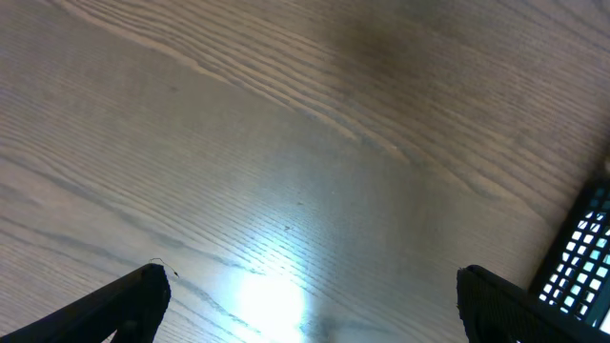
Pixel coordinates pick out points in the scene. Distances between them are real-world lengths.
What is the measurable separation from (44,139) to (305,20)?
1.104 ft

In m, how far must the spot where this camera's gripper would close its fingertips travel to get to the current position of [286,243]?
0.262

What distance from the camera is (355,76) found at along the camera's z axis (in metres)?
0.342

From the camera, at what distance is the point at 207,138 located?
0.353 meters

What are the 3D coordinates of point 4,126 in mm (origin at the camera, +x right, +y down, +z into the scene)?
(-360, -54, 365)

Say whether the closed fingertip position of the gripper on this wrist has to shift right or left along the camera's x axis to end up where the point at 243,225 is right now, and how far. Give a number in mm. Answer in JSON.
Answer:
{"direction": "left", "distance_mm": 72}

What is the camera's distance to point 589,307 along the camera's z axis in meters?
0.254

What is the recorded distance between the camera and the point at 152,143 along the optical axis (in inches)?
14.03

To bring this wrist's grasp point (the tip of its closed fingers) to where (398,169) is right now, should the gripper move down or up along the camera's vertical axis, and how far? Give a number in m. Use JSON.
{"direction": "up", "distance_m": 0.037}

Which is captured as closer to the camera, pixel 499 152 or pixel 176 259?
pixel 499 152

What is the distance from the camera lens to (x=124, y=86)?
35.6 cm

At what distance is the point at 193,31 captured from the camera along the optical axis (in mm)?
350

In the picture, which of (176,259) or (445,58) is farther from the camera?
(176,259)

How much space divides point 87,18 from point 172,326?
14.71 inches

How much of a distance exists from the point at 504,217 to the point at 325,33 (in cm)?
28.3

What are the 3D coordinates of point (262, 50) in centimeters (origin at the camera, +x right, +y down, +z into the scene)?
(-5.0, -13.5, 34.6)

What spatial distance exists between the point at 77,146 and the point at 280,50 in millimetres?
263

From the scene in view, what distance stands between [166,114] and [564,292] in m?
0.451

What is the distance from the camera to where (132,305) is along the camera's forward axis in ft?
0.262

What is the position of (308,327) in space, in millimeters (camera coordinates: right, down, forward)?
(1, 178, 354)

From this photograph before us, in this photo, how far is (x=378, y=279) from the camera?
34.8 cm

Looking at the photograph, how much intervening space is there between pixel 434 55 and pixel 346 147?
0.138 m

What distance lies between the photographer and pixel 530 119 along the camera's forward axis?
1.093 ft

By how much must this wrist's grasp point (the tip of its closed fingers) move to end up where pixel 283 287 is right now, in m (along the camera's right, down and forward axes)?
(-0.026, 0.098, 0.259)
